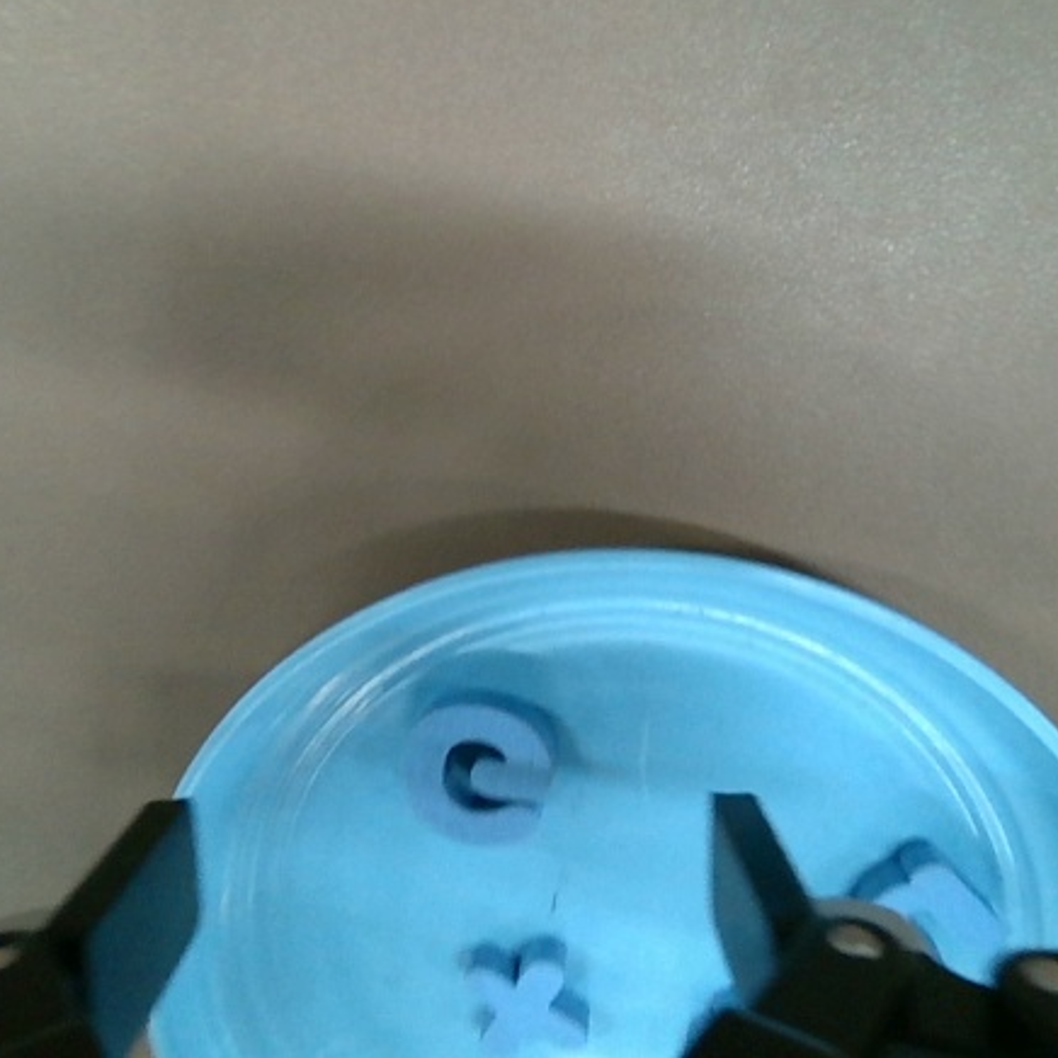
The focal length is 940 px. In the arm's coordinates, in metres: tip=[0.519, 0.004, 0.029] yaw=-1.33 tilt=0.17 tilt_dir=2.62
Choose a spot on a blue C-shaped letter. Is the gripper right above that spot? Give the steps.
Blue C-shaped letter: pixel (484, 768)
Going straight down, the gripper lands at: (475, 745)
Gap right in the picture ≈ 0.001 m
Gap up in the picture ≈ -0.007 m
Picture right, in the arm's axes = (cos(yaw), sin(yaw)) = (cos(-1.33), sin(-1.33)) = (0.238, -0.971)
Picture up, in the arm's axes = (-sin(yaw), cos(yaw)) = (0.971, 0.238)
Move = gap right × picture right + gap up × picture up = 0.001 × (0.238, -0.971) + (-0.007) × (0.971, 0.238) = (-0.007, -0.003) m
Target = tip + move = (0.519, 0.004) + (-0.007, -0.003) = (0.512, 0.001) m
Length of the move = √((-0.007)² + (-0.003)²) = 0.008 m
Lined up (within 0.02 m)? 0.008 < 0.02, so yes
